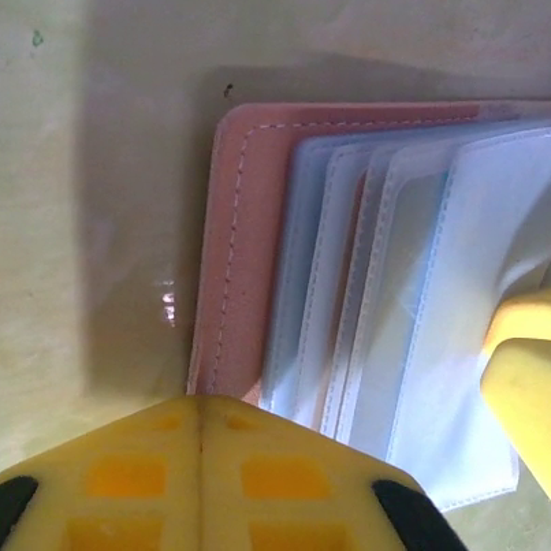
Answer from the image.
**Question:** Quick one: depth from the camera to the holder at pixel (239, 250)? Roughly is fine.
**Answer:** 9 centimetres

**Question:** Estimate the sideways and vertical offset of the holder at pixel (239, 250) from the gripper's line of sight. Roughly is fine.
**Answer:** 1 centimetre right, then 3 centimetres up

